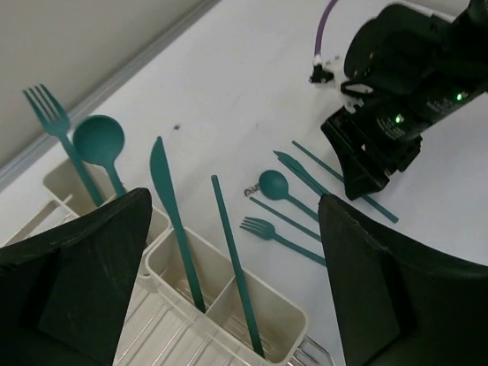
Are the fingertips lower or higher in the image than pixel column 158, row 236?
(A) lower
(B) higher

(B) higher

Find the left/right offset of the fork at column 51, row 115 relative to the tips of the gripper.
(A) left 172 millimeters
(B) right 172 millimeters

(A) left 172 millimeters

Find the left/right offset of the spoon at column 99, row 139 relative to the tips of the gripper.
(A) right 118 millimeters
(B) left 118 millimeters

(B) left 118 millimeters

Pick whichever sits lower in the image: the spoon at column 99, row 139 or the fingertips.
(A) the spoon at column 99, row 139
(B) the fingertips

(B) the fingertips

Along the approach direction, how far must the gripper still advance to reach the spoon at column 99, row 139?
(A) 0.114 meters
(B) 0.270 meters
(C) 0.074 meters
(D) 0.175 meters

(A) 0.114 meters

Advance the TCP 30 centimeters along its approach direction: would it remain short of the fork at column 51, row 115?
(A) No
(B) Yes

(A) No

